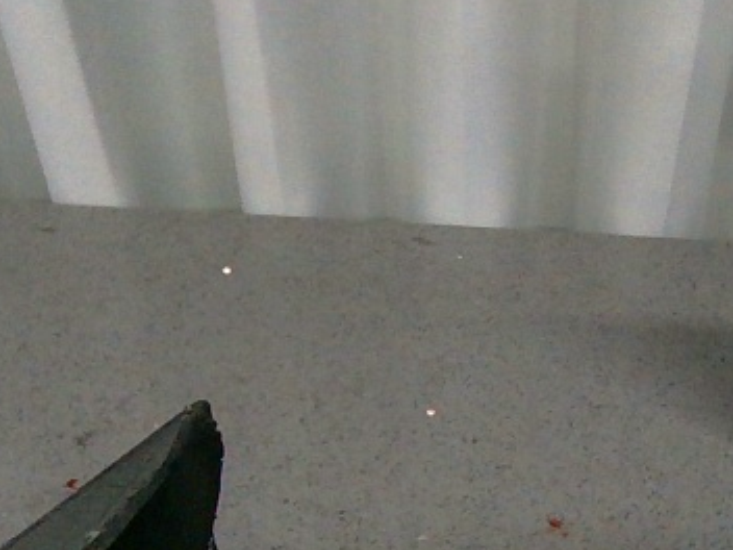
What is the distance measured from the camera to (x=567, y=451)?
439 millimetres

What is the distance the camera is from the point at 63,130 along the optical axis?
0.652 meters

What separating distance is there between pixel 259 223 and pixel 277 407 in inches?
8.31

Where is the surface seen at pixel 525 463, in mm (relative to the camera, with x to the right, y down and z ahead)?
(84, 99, 433)

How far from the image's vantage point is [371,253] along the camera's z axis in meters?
0.614

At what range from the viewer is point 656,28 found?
0.536 meters

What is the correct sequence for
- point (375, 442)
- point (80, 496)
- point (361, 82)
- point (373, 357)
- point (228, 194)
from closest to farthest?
1. point (80, 496)
2. point (375, 442)
3. point (373, 357)
4. point (361, 82)
5. point (228, 194)

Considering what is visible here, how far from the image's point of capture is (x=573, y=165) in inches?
24.46

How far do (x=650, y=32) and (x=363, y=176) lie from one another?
243 mm

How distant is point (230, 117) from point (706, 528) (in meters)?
0.440

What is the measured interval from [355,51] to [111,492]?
0.550 meters

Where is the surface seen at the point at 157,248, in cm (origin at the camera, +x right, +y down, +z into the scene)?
(-14.9, -1.9, 62.7)

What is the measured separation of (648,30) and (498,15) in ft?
0.336

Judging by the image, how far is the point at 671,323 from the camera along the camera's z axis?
0.529 metres

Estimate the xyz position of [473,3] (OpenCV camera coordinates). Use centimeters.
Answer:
(7.1, -18.0, 54.2)

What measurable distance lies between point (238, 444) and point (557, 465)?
0.553 feet

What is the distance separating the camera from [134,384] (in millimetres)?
500

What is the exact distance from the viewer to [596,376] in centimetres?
49.0

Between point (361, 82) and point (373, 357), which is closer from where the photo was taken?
point (373, 357)

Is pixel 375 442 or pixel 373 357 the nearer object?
pixel 375 442

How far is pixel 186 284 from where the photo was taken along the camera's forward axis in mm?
586

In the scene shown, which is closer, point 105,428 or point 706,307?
point 105,428

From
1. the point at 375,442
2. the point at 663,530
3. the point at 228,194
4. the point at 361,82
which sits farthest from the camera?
the point at 228,194
